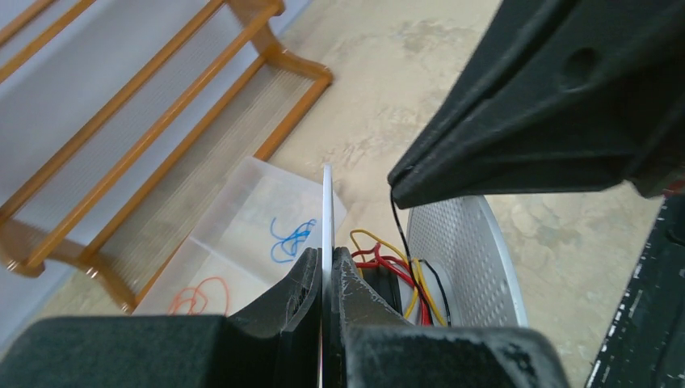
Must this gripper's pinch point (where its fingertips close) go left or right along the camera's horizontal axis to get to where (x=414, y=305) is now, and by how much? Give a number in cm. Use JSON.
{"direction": "right", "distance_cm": 4.1}

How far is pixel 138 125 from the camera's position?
573mm

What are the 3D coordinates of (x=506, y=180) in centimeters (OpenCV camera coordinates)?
(5.9, -0.6, 12.8)

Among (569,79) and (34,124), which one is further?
(34,124)

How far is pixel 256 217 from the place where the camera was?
1.749 ft

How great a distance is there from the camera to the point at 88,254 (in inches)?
22.01

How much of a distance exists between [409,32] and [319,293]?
2.084ft

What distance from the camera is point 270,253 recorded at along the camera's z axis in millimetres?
496

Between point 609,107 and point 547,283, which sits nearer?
point 609,107

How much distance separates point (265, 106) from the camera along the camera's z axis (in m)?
0.649

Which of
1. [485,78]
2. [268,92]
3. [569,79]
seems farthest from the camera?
[268,92]

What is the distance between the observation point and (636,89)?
0.091 metres

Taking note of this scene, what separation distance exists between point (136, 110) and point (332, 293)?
595 mm

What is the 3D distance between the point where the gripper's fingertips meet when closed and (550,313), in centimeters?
32.6

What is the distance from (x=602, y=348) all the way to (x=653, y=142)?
334 mm

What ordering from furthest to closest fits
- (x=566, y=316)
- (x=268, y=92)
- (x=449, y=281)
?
(x=268, y=92) → (x=566, y=316) → (x=449, y=281)

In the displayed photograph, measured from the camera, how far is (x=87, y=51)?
50.6 centimetres

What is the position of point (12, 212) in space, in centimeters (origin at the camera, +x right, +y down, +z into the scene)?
(-45.8, 2.1, 47.0)

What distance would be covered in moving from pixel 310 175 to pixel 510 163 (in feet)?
1.440

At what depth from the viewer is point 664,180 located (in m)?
0.105

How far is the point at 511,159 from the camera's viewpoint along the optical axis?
0.371ft

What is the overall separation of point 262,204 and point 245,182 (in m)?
0.043

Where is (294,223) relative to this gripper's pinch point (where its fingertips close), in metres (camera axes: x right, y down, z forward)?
(-0.070, 0.013, 0.361)

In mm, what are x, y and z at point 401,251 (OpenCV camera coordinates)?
(69, 69, 444)

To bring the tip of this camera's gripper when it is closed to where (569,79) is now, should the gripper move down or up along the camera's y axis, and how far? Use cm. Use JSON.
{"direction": "up", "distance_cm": 5.2}

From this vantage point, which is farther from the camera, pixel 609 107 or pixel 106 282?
pixel 106 282

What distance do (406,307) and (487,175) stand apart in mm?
80
